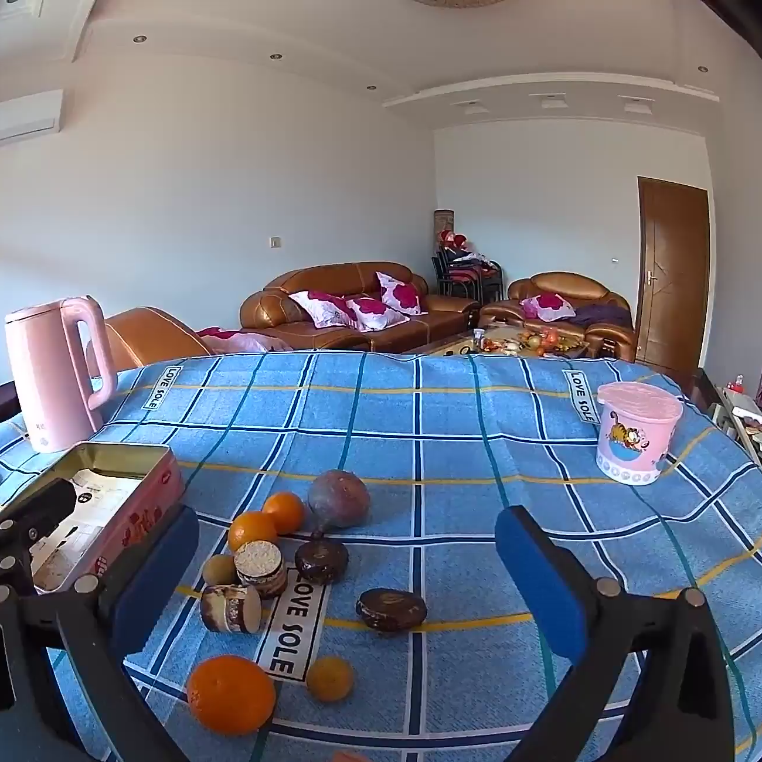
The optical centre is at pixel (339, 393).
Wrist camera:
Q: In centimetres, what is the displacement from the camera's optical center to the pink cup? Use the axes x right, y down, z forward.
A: (28.0, 1.0, 25.9)
